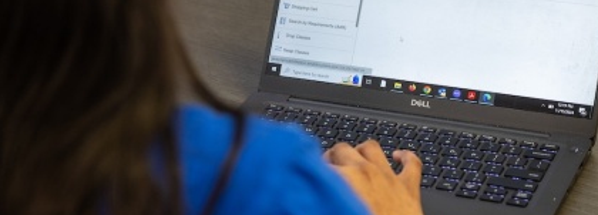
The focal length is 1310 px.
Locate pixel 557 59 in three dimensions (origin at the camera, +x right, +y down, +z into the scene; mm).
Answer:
(276, -52, 1396)

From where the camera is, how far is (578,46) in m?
1.39

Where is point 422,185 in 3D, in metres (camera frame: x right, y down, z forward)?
(0.12, 0.08, 1.28)

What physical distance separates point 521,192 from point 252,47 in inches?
19.9

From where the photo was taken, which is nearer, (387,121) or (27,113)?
(27,113)

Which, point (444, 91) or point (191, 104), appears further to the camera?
point (444, 91)

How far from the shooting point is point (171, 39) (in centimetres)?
71

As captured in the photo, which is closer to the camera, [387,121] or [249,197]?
[249,197]

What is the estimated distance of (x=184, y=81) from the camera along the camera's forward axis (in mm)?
732

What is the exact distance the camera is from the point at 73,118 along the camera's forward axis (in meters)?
0.70

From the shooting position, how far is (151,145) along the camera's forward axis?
71 cm

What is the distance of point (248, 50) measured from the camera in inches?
64.7

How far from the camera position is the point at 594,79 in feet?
4.53

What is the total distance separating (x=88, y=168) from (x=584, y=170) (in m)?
0.78

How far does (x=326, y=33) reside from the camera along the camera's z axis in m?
1.46

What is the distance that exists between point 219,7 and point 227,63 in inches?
6.7

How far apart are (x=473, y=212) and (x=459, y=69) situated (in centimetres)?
25

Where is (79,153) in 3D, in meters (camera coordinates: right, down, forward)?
(-0.12, 0.02, 0.70)

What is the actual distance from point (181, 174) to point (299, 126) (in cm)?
69

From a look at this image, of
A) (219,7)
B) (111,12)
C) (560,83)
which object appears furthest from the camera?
(219,7)

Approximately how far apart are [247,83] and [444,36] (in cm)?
26

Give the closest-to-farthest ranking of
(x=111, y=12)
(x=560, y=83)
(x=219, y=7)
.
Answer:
(x=111, y=12) < (x=560, y=83) < (x=219, y=7)

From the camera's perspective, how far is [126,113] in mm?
698
